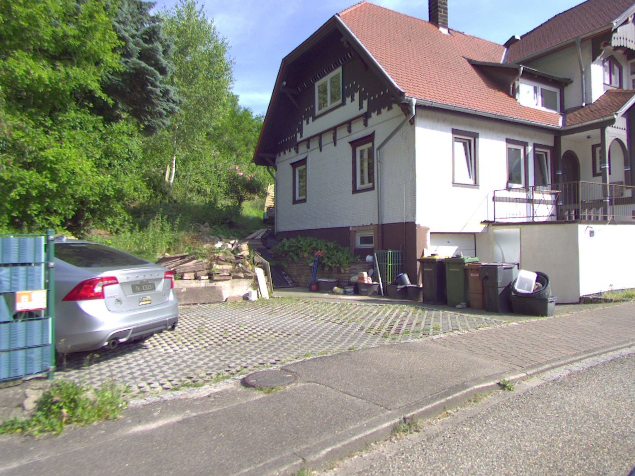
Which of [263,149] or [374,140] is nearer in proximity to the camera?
[374,140]

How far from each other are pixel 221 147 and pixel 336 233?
26790 millimetres

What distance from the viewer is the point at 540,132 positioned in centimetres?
1422

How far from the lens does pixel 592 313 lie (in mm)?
8173

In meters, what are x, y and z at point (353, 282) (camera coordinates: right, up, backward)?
(0.94, -1.15, -11.96)

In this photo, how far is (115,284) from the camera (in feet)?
15.9

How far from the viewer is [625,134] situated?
13862 mm

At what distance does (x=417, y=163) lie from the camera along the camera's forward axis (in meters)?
11.6

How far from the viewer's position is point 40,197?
10.4m

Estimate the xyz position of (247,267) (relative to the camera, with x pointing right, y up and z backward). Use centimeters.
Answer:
(-180, -74, -1143)

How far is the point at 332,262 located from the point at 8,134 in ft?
27.8

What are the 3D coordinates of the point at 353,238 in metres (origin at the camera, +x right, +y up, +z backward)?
(1.13, -0.01, -13.99)

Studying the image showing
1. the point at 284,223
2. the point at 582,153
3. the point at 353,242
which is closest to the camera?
the point at 353,242

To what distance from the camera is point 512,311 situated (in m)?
8.49

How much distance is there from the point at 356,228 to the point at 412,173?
2.83 m

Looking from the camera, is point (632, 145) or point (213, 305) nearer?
point (213, 305)

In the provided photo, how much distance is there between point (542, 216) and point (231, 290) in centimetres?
997

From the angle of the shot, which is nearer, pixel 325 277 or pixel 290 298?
pixel 290 298

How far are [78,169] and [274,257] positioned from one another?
20.3ft

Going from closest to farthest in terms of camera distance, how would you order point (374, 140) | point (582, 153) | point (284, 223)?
point (374, 140), point (582, 153), point (284, 223)

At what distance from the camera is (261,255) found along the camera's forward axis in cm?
1223

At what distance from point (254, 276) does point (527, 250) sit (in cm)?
725

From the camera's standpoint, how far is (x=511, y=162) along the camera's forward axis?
1459 cm
